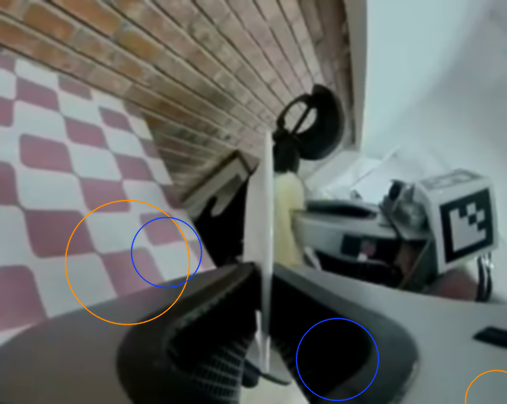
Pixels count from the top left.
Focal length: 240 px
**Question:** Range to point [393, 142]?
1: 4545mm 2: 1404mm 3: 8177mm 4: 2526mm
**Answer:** 4

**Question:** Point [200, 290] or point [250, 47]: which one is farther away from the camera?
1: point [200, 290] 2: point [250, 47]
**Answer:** 2

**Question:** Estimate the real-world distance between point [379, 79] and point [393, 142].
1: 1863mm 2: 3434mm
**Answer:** 1

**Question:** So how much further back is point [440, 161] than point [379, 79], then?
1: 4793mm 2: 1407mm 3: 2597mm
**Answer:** 2

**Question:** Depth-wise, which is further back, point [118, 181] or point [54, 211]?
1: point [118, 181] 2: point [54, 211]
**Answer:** 1

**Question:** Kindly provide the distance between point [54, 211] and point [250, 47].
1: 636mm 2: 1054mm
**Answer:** 1

